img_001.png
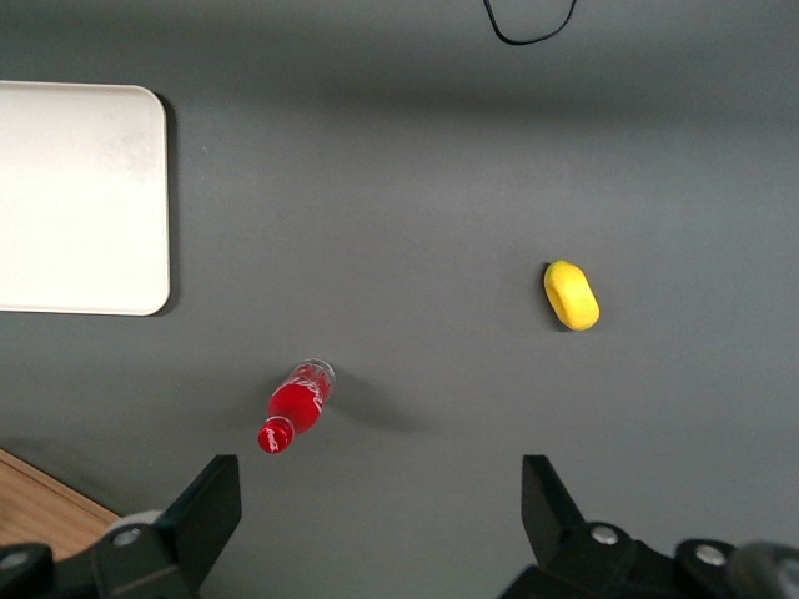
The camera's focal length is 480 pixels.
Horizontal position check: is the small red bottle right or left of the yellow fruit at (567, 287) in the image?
Left
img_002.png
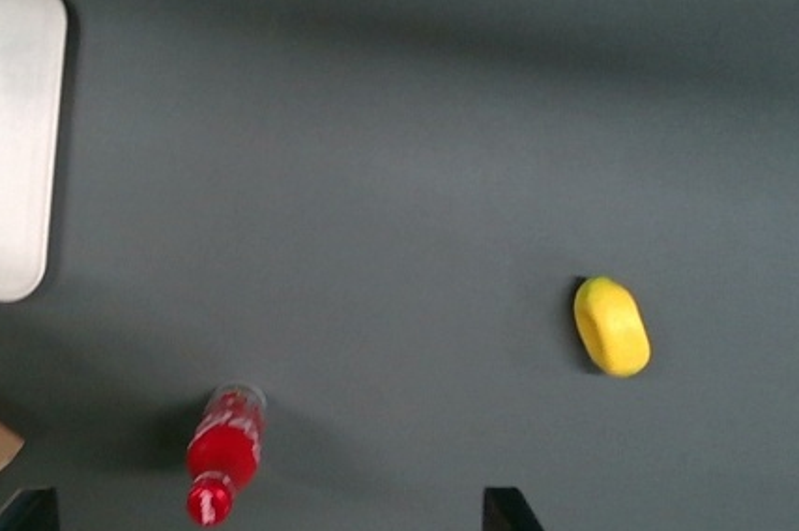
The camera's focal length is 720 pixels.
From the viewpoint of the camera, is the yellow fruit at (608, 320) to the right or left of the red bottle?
Right
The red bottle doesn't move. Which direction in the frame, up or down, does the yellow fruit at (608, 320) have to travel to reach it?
Down
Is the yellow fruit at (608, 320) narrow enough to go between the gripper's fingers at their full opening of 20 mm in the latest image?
No
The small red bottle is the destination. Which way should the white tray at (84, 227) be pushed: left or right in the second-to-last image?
Right
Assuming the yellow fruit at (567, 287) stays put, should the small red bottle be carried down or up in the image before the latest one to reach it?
Up
